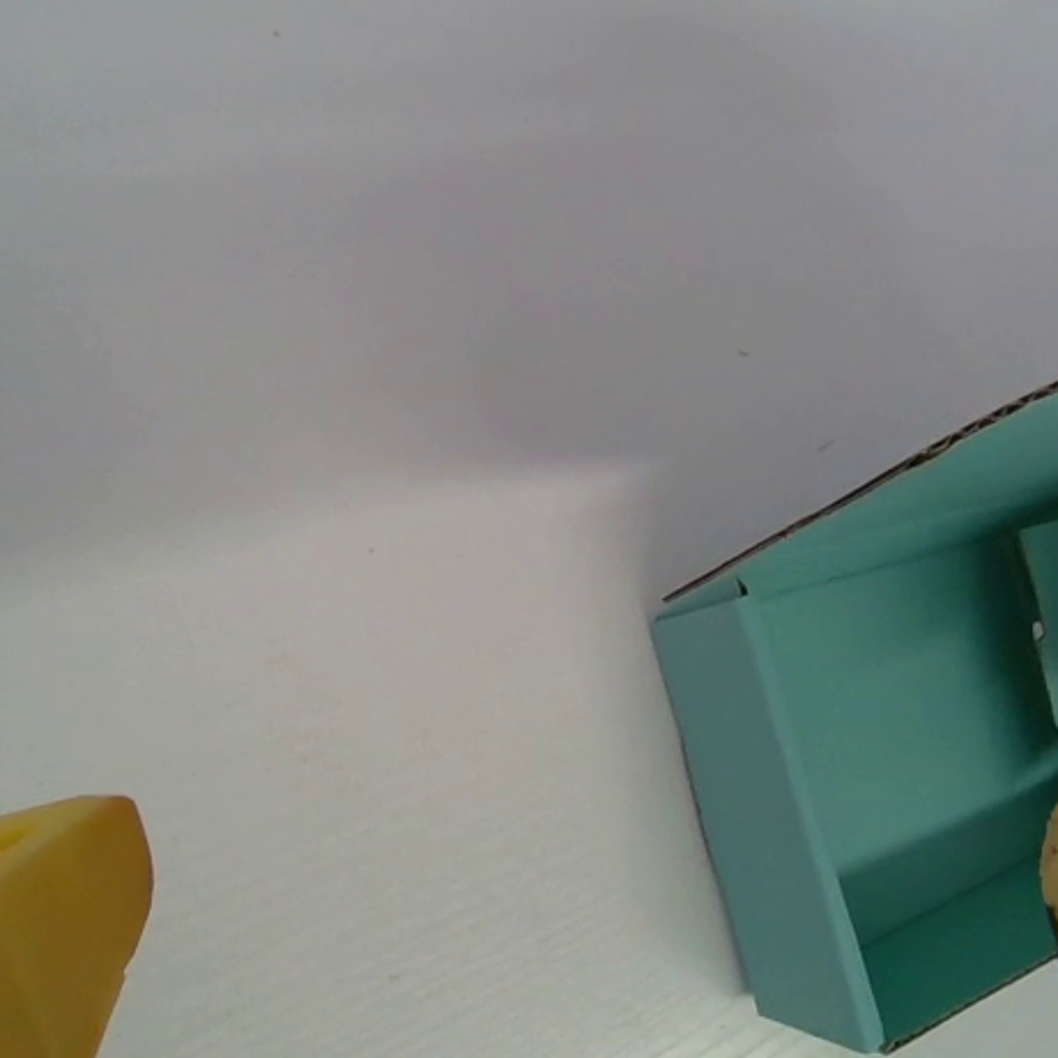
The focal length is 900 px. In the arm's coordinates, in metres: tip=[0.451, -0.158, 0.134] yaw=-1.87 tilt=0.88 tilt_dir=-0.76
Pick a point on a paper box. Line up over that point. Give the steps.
Paper box: at (902, 760)
Where the gripper would land: (341, 811)
Offset right in the picture ≈ 0.163 m
Offset up in the picture ≈ 0.012 m
Picture right, in the arm's axes = (cos(yaw), sin(yaw)) = (cos(-1.87), sin(-1.87)) = (-0.295, -0.956)
Picture up, in the arm's axes = (-sin(yaw), cos(yaw)) = (0.956, -0.295)
Move = offset right × picture right + offset up × picture up = 0.163 × (-0.295, -0.956) + 0.012 × (0.956, -0.295) = (-0.037, -0.159) m
New position = tip + move = (0.451, -0.158) + (-0.037, -0.159) = (0.414, -0.317) m
Length of the move = √((-0.037)² + (-0.159)²) = 0.163 m
Lined up to begin with (within 0.02 m)? 0.163 ≥ 0.02, so no
